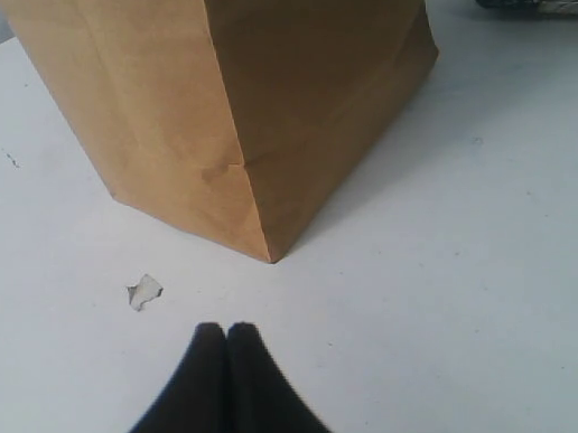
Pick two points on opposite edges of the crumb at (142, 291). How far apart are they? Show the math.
True size ≈ 2.1 cm
Opposite edges: (128, 302), (157, 280)
Size in the image = √((157 − 128)² + (302 − 280)²) = 36 px
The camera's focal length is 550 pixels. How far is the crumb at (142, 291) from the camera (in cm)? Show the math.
Distance = focal length × true size ÷ size in the image = 550 × 2.1 ÷ 36 = 32.1 cm
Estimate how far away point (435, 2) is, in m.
0.466
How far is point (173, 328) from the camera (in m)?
0.298
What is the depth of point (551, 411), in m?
0.223
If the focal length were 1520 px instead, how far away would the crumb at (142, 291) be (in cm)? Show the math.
Distance = focal length × true size ÷ size in the image = 1520 × 2.1 ÷ 36 = 88.7 cm
